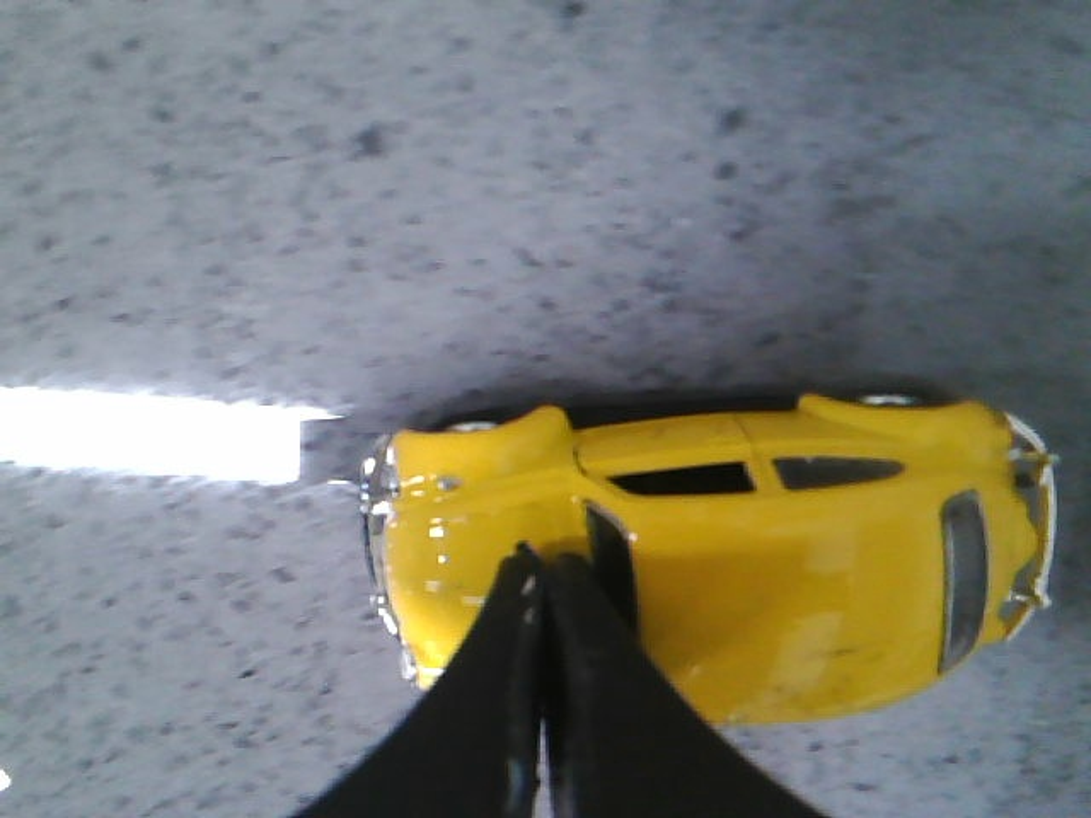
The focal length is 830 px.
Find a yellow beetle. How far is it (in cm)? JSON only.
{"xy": [812, 553], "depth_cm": 11.1}
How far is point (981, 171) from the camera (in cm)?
13.7
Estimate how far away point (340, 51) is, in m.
0.135
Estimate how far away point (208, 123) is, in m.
0.137
